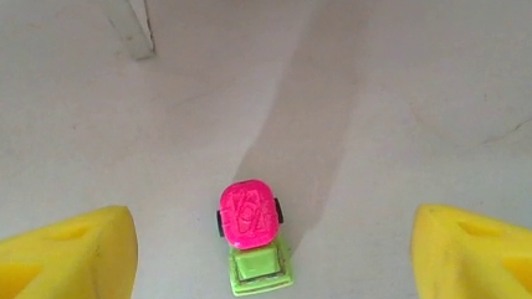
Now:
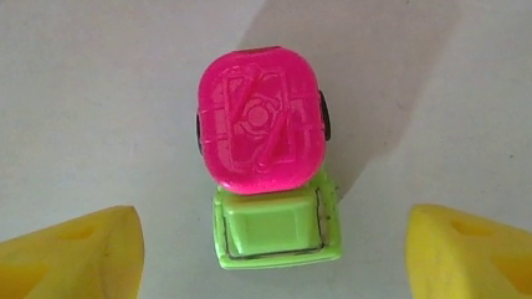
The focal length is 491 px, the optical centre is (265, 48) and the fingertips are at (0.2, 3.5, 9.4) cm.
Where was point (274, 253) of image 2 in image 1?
[260, 276]
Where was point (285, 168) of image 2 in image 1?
[261, 234]
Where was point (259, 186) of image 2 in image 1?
[250, 244]
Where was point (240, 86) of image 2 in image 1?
[239, 198]
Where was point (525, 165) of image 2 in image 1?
[385, 228]
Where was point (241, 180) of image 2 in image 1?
[242, 241]
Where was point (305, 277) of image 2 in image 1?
out of view
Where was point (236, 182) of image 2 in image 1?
[240, 242]
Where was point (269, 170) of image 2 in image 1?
[254, 236]
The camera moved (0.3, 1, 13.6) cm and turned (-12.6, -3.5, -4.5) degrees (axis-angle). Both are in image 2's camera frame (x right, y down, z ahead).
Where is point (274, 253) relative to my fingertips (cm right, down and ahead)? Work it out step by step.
Same point in image 1: (260, 276)
Lens distortion: small
Corrected for the turn = (260, 276) rotated by (12.6, 3.5, 4.5) degrees = (277, 155)
Shift in y = 155 − 253 = -98 px
Pixels from centre = 155 − 48 = 107 px
Depth = (focal length × move down − pixels from centre × move ahead) / shift = (491 × 1 − 107 × 13.6) / (-98) = (491 − 1455.2) / (-98) = -964.2 / (-98) = 9.8 cm
Right of the camera = (x − centre x) × depth / focal length = (274 − 265) × 9.8 / 491 = 0.2 cm
Down from the camera = (y − centre y) × depth / focal length = (253 − 48) × 9.8 / 491 = 4.1 cm
From the fingertips = (right, down, depth) − fingertips = (0.2, 4.1, 9.8) − (0.2, 3.5, 9.4) = (0.0, 0.6, 0.4) cm
Is that point where the fingertips would close? yes
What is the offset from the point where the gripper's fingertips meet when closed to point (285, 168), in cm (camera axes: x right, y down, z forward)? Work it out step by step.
Same point in image 1: (261, 234)
Lens distortion: small
Corrected for the turn = (261, 234) rotated by (12.6, 3.5, 4.5) degrees = (281, 119)
Shift in y = 119 − 168 = -49 px
Pixels from centre = 119 − 48 = 71 px
Depth = (focal length × move down − pixels from centre × move ahead) / shift = (491 × 1 − 71 × 13.6) / (-49) = (491 − 965.6) / (-49) = -474.6 / (-49) = 9.7 cm
Right of the camera = (x − centre x) × depth / focal length = (285 − 265) × 9.7 / 491 = 0.4 cm
Down from the camera = (y − centre y) × depth / focal length = (168 − 48) × 9.7 / 491 = 2.4 cm
From the fingertips = (right, down, depth) − fingertips = (0.4, 2.4, 9.7) − (0.2, 3.5, 9.4) = (0.2, -1.1, 0.3) cm
Is that point where the fingertips would close? maybe
